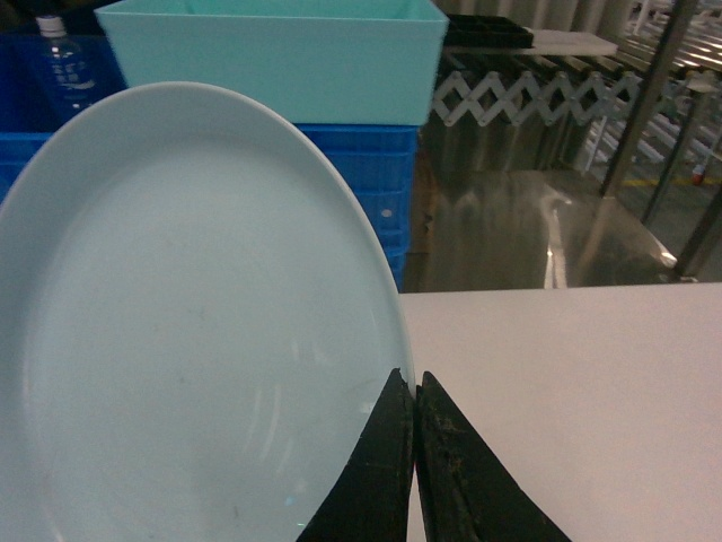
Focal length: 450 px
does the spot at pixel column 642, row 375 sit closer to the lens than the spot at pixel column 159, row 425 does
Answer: no
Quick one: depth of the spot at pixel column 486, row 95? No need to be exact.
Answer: The camera is 122 cm from the spot at pixel column 486, row 95.
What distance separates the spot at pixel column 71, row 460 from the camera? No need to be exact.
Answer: About 16 cm.
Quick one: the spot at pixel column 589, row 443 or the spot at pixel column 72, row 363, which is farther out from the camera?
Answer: The spot at pixel column 589, row 443, by depth.
